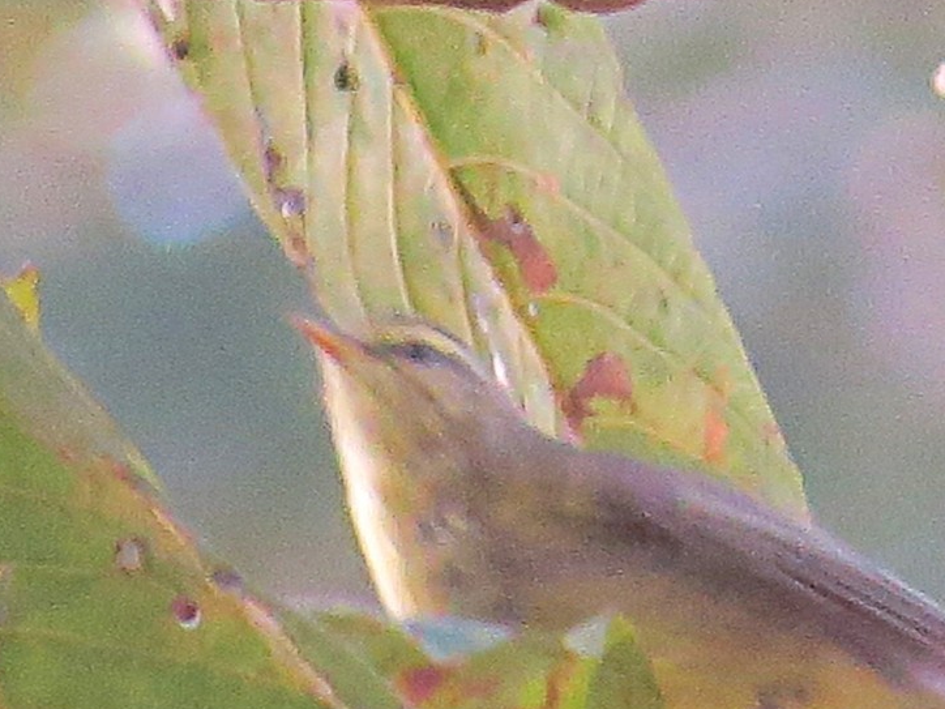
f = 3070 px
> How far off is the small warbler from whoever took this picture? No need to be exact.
36 cm
